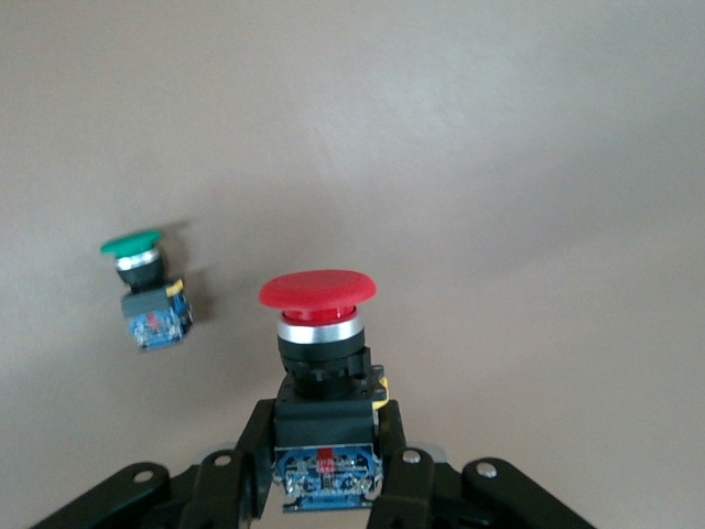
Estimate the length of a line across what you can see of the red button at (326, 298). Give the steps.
Physical span ≈ 3.6 cm
Opposite edges: (259, 298), (369, 298)
Apparent span = 369 − 259 = 110 px
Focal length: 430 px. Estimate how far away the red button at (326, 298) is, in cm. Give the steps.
Distance from the camera = focal length × physical span ÷ apparent span = 430 × 3.6 ÷ 110 = 14.1 cm
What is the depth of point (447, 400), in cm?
35.0
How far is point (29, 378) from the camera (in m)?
0.32
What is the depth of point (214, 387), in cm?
33.5
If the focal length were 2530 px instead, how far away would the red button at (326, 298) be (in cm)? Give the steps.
Distance from the camera = focal length × physical span ÷ apparent span = 2530 × 3.6 ÷ 110 = 82.8 cm
